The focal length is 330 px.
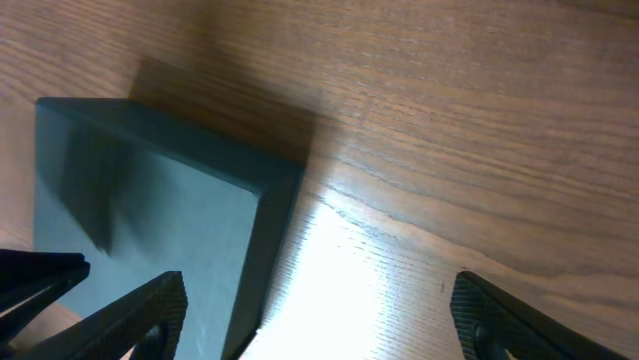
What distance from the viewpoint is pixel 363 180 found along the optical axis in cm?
26.8

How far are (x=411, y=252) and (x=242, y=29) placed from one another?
9.24 inches

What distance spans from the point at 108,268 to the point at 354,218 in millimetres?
208

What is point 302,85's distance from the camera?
0.267 metres

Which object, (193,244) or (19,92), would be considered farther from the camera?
(19,92)

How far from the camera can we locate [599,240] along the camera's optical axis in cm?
22.5

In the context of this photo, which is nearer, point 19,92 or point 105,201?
point 105,201

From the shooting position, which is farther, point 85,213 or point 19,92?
point 19,92

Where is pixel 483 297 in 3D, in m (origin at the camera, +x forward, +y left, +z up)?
(0.080, -0.041, -0.029)

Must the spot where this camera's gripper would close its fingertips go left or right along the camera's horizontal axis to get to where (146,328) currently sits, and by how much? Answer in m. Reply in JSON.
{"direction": "left", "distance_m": 0.039}

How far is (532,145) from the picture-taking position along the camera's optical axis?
22.6 cm

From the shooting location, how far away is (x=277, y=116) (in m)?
0.280

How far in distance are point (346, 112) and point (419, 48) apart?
0.071 metres

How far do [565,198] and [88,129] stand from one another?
0.349m

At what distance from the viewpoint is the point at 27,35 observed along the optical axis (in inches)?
13.69

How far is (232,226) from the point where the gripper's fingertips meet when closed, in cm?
13.4

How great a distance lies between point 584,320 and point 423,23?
0.815 feet

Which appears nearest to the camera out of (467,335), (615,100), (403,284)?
(467,335)

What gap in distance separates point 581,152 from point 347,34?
184 millimetres

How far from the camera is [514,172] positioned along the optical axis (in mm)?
233

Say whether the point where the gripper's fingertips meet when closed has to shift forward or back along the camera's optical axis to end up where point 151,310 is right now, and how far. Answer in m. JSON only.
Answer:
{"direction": "back", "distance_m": 0.019}

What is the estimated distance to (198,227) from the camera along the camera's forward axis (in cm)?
22.6

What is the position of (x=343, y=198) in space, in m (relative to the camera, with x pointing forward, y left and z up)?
(0.277, -0.023, -0.017)

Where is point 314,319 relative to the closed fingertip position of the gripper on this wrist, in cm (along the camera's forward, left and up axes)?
(21.6, 0.2, -10.0)

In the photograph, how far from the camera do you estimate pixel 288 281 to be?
0.311 meters

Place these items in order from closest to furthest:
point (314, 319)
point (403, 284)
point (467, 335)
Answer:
point (467, 335)
point (403, 284)
point (314, 319)

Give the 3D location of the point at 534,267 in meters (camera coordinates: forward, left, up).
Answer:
(0.242, -0.164, -0.067)
